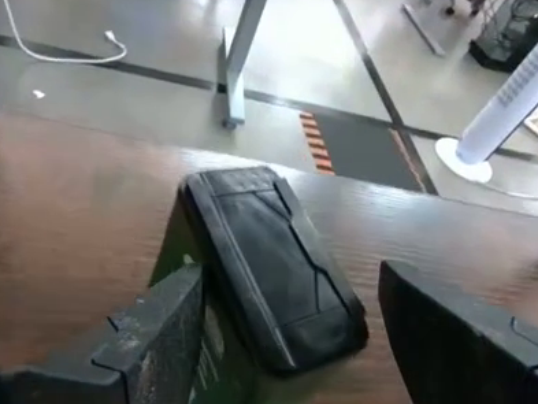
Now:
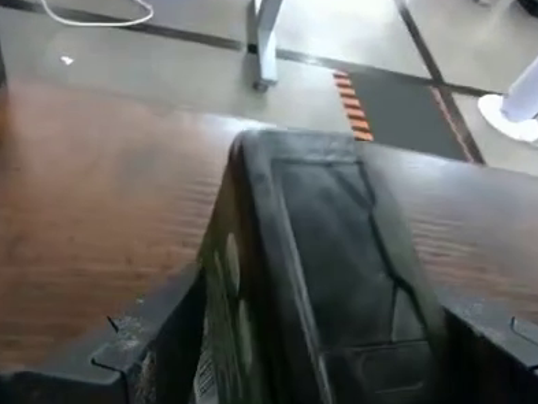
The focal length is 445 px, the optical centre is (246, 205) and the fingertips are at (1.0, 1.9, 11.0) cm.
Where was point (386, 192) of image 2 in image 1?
[299, 207]
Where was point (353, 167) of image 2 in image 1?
[272, 192]
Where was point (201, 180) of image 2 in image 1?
[165, 201]
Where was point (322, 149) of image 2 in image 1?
[247, 182]
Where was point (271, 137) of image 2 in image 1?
[210, 178]
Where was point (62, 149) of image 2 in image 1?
[41, 174]
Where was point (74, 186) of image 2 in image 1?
[53, 205]
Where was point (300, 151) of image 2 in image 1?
[232, 185]
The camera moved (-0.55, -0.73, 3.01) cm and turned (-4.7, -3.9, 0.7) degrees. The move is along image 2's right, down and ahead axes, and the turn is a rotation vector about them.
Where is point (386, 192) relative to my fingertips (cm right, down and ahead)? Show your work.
In image 1: (299, 207)
Lens distortion: small
Without the rotation = (299, 207) rotated by (4.7, 3.9, -0.7) degrees = (330, 169)
Shift in x = 330 - 386 = -56 px
Pixels from centre = 330 - 246 = 84 px
Depth = (focal length · move right - pixels from centre · move ahead) / shift = (445 · (-0.55) - 84 · 3.01) / (-56) = (-244.75 - 252.84) / (-56) = -497.59 / (-56) = 8.9 cm
Right of the camera = (x - centre x) · depth / focal length = (386 - 246) · 8.9 / 445 = 2.8 cm
Down from the camera = (y - centre y) · depth / focal length = (192 - 205) · 8.9 / 445 = -0.3 cm
Offset = (right, down, depth) - fingertips = (2.8, -0.3, 8.9) - (1.0, 1.9, 11.0) = (1.8, -2.2, -2.1) cm
Between the fingers? no
